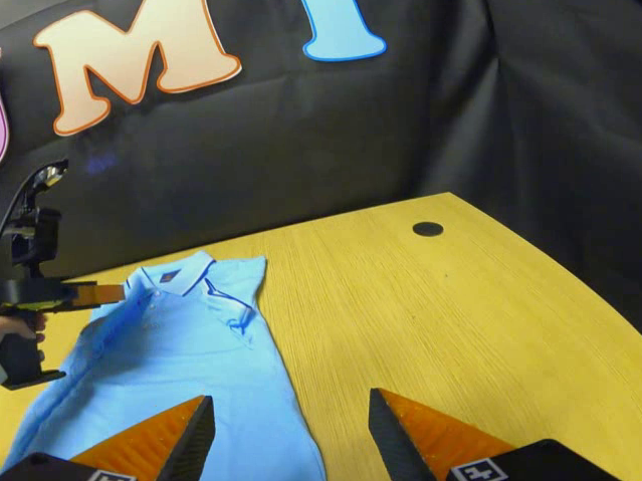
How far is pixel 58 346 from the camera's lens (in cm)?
36.3

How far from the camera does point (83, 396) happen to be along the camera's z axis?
27.4cm

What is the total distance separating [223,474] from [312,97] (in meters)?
0.64

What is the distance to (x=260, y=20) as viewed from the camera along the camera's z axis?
1.501 feet

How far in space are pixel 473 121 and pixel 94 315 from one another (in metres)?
0.92

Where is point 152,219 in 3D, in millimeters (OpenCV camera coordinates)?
(-324, -51, 562)

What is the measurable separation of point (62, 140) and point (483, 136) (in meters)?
0.91

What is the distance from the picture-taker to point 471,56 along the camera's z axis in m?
0.60

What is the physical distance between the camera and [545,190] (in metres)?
0.70

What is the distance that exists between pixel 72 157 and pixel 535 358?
30.66 inches

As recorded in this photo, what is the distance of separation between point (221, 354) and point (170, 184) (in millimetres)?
376

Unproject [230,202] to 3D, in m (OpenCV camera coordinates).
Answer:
(-0.170, -0.084, 0.591)

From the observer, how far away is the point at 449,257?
1.509 ft

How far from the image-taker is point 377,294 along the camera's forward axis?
1.338 ft

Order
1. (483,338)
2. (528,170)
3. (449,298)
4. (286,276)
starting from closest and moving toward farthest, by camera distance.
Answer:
(483,338), (449,298), (286,276), (528,170)

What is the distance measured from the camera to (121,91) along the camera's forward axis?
42.9 centimetres

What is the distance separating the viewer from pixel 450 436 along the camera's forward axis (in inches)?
3.63

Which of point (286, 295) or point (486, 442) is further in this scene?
point (286, 295)

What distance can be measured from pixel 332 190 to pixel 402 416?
56.2 centimetres

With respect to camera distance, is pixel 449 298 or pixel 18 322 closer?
pixel 18 322

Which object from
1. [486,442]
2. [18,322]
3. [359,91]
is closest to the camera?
[486,442]

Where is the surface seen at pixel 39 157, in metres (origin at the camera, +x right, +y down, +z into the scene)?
(-0.523, -0.197, 0.416)

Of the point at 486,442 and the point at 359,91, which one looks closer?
the point at 486,442
